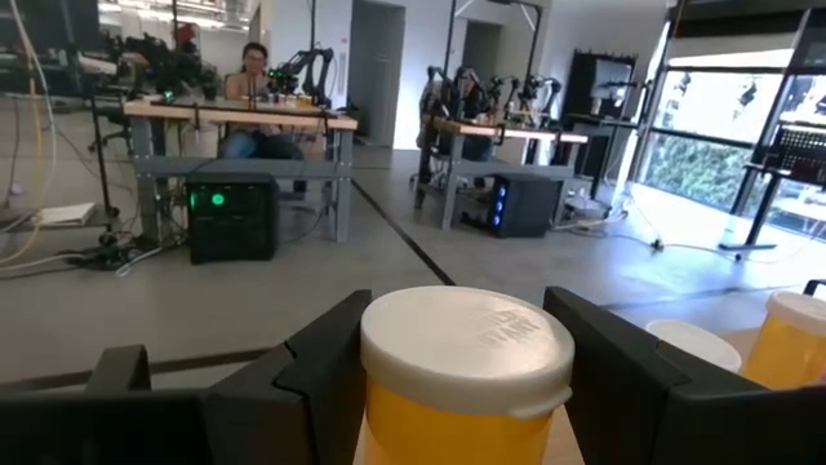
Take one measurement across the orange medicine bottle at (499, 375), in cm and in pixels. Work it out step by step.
Physical span: about 3.7 cm
Endpoints: (367, 375), (571, 375)
Apparent span = 571 - 367 = 204 px
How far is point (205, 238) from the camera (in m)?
2.406
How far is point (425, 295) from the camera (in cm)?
9.4
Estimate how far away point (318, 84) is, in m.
3.050
